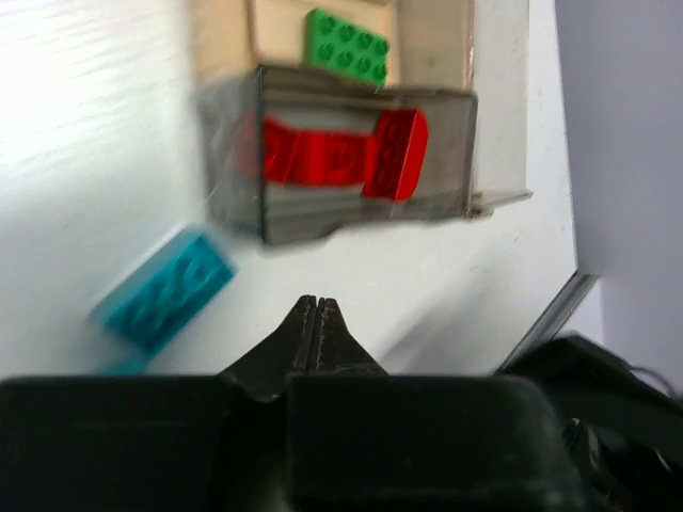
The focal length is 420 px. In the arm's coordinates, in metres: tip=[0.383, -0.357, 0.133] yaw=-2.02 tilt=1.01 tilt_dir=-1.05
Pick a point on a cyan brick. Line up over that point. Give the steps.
Cyan brick: pixel (165, 288)
Where the gripper would land: (206, 277)
Error right in the picture ≈ -0.021 m
Error up in the picture ≈ -0.003 m
Picture right, in the arm's axes = (cos(yaw), sin(yaw)) = (cos(-2.02), sin(-2.02)) = (-0.434, -0.901)
Picture up, in the arm's axes = (-sin(yaw), cos(yaw)) = (0.901, -0.434)
Move = error right × picture right + error up × picture up = -0.021 × (-0.434, -0.901) + (-0.003) × (0.901, -0.434) = (0.006, 0.020) m
Goal = tip + move = (0.383, -0.357) + (0.006, 0.020) = (0.389, -0.337) m
Distance to move = √(0.006² + 0.020²) = 0.021 m
Lined up already (within 0.02 m)? 0.021 ≥ 0.02, so no
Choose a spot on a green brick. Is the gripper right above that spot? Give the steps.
Green brick: pixel (347, 46)
Where the gripper would land: (206, 277)
Error right in the picture ≈ 0.098 m
Error up in the picture ≈ 0.139 m
Picture right, in the arm's axes = (cos(yaw), sin(yaw)) = (cos(-2.02), sin(-2.02)) = (-0.434, -0.901)
Picture up, in the arm's axes = (-sin(yaw), cos(yaw)) = (0.901, -0.434)
Move = error right × picture right + error up × picture up = 0.098 × (-0.434, -0.901) + 0.139 × (0.901, -0.434) = (0.083, -0.149) m
Goal = tip + move = (0.383, -0.357) + (0.083, -0.149) = (0.466, -0.506) m
Distance to move = √(0.083² + (-0.149)²) = 0.171 m
Lined up (within 0.02 m)? 0.171 ≥ 0.02, so no
